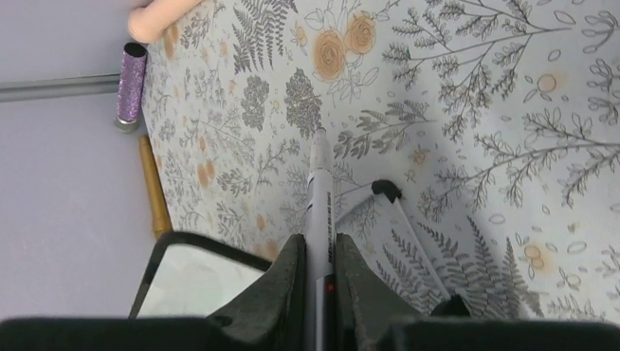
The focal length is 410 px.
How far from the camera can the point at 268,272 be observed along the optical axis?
101mm

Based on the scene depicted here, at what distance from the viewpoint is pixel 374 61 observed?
296mm

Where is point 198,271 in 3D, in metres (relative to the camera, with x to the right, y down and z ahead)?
(-0.054, 0.047, 0.200)

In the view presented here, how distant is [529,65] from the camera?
209mm

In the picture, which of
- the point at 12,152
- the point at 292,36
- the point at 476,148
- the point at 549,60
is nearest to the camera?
the point at 549,60

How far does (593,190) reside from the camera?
19.5 centimetres

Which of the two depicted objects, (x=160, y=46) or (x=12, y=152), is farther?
(x=12, y=152)

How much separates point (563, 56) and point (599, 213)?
0.079 meters

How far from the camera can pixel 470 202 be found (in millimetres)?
254

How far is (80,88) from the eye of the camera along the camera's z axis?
85.1 centimetres

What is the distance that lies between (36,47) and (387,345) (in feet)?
2.609

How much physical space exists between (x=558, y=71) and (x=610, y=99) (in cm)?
2.7

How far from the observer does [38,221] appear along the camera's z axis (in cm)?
79.3

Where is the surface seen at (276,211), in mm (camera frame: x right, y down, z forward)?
(-38, 40, 464)

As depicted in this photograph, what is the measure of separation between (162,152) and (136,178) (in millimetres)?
165

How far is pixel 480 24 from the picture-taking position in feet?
0.744

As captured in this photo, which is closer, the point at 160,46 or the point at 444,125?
the point at 444,125

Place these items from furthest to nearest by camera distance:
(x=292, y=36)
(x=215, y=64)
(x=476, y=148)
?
(x=215, y=64) → (x=292, y=36) → (x=476, y=148)

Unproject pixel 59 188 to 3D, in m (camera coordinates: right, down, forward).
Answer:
(-0.494, 0.026, 0.818)

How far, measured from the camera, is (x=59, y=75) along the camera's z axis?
0.802 metres

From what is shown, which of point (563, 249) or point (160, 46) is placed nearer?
point (563, 249)

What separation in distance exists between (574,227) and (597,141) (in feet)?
0.149

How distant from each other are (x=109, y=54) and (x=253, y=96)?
444 mm
